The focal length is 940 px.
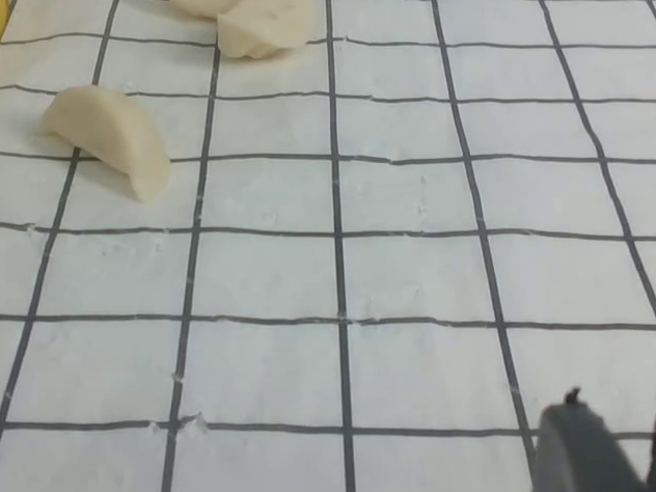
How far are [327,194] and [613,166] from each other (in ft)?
0.347

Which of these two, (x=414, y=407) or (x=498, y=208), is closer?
(x=414, y=407)

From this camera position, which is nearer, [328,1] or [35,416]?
[35,416]

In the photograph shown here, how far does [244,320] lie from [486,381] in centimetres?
7.4

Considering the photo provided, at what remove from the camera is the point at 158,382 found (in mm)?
271

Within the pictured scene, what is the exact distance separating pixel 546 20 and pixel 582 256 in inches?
6.13

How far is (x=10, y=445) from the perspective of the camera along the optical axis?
25.3cm

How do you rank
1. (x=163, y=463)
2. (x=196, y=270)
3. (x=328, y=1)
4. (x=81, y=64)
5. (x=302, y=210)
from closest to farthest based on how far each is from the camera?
(x=163, y=463) < (x=196, y=270) < (x=302, y=210) < (x=81, y=64) < (x=328, y=1)

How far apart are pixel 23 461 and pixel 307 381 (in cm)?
8.2

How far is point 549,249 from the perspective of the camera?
1.045 feet

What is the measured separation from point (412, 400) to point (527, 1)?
243 mm

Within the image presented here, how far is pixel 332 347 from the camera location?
284 millimetres

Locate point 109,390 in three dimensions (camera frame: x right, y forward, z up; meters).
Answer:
(-0.063, 0.268, -0.042)

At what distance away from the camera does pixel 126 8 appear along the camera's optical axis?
16.77 inches

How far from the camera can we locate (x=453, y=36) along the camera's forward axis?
417 mm

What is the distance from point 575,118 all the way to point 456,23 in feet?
0.268

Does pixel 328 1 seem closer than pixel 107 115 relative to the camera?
No

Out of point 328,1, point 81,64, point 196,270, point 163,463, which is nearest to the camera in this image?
point 163,463

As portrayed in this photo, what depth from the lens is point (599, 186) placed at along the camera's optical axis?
0.344 meters

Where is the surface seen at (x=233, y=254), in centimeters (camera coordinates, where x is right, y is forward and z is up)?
(-3.2, 31.1, -0.3)

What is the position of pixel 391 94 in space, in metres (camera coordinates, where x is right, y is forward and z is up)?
(0.026, 0.384, 0.061)

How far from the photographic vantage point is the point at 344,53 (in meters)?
0.405

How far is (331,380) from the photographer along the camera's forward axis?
27.4 cm
